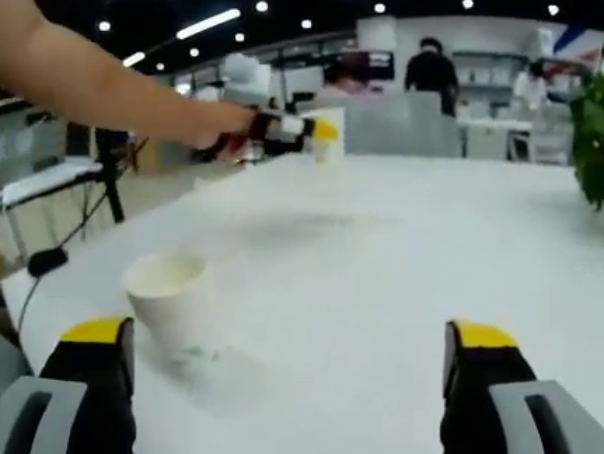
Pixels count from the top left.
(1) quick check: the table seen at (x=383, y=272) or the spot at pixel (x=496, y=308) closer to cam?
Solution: the spot at pixel (x=496, y=308)
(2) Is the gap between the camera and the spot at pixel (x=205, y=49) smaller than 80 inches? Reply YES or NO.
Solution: NO
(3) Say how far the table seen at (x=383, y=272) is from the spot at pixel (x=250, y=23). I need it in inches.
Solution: 228.0 inches
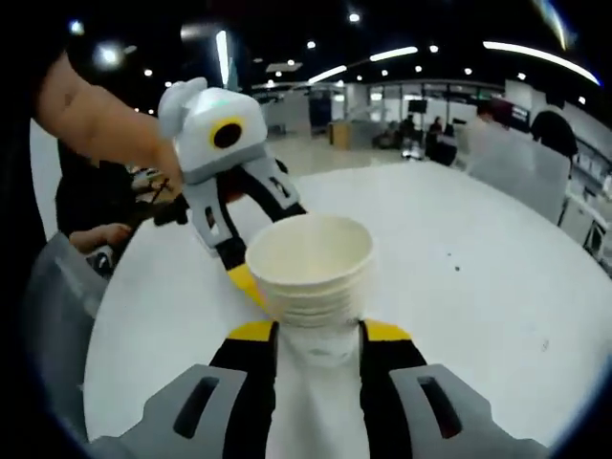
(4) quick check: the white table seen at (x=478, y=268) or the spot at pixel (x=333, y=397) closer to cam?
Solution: the spot at pixel (x=333, y=397)
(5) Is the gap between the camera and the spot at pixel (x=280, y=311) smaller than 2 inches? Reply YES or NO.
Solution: NO
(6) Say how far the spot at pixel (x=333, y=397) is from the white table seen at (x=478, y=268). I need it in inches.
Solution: 10.9 inches
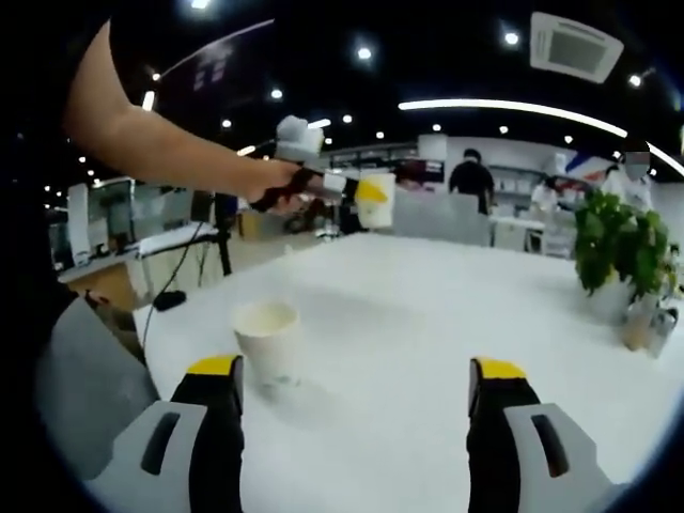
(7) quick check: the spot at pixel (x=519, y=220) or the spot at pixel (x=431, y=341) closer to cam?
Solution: the spot at pixel (x=431, y=341)
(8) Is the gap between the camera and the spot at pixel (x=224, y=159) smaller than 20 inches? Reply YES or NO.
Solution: YES
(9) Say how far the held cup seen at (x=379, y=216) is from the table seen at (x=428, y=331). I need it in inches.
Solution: 8.5 inches
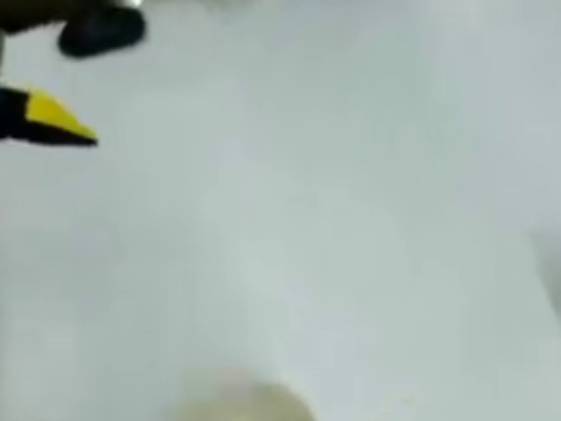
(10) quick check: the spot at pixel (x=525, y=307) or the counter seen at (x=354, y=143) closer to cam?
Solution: the spot at pixel (x=525, y=307)
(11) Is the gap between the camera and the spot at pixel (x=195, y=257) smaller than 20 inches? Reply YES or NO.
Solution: YES
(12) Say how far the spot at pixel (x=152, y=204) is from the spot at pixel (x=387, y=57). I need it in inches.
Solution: 12.0 inches
